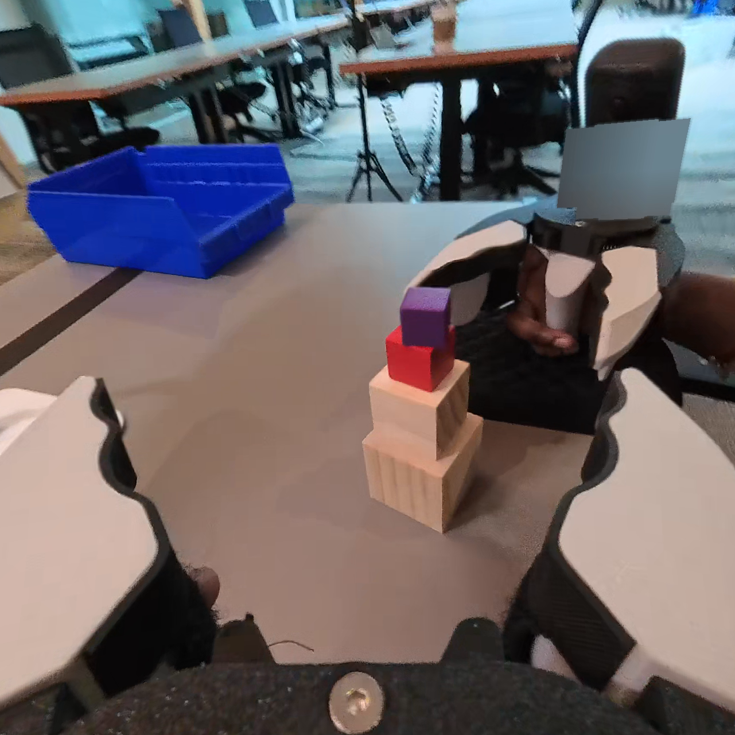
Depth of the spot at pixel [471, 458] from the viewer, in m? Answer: Maybe 0.269 meters.
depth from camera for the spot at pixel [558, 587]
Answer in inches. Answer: 2.7 inches from the camera.
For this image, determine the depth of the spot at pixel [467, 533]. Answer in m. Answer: That's 0.262 meters.
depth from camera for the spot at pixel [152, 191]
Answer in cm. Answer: About 76.4 centimeters from the camera.
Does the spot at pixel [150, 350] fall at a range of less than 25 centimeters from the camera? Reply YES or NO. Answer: NO
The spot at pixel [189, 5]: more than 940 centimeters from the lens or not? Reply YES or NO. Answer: NO
